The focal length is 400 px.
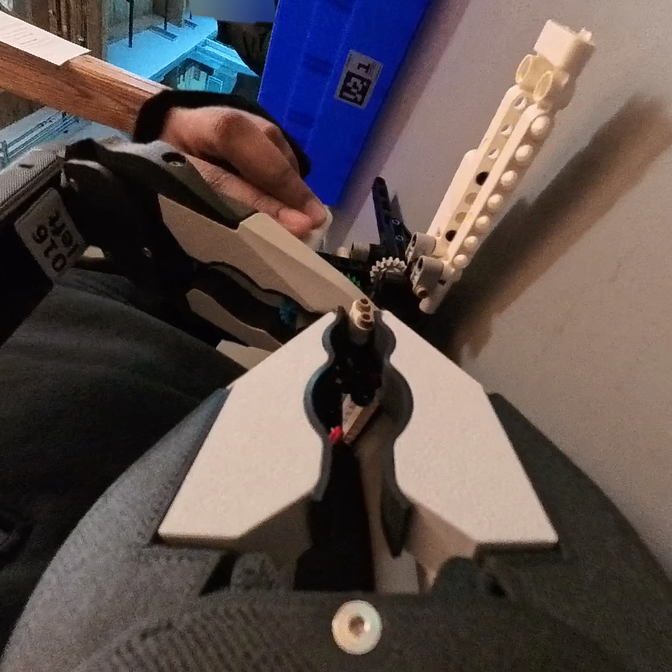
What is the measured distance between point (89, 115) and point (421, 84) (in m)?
1.800

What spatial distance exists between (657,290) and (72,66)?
1.972 metres

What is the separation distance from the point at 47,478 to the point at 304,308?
150 mm

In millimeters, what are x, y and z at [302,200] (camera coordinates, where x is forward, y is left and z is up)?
(188, 15, 62)

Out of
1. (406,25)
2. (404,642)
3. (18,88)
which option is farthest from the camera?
(18,88)

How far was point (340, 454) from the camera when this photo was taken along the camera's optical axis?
0.778 feet

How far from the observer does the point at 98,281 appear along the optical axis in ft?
1.206

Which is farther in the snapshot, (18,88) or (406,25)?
(18,88)

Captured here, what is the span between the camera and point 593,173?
0.120 meters

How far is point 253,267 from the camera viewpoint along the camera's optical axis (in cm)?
16.7

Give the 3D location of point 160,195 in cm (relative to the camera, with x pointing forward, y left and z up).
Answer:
(17.2, 7.1, 5.7)

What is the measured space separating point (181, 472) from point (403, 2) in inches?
14.32

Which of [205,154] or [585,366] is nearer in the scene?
[585,366]

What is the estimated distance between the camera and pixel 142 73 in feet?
17.246

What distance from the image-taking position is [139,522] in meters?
0.067

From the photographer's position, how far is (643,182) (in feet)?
0.338

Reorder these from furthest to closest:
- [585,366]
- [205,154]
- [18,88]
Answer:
[18,88] > [205,154] > [585,366]

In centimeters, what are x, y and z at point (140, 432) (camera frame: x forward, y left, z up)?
(23.8, 11.2, -5.6)

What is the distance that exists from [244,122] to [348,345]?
0.107m

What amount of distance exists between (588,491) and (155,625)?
70mm

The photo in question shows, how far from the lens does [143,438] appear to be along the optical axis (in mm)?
236

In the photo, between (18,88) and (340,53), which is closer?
(340,53)

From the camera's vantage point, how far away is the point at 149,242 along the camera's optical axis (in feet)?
0.632
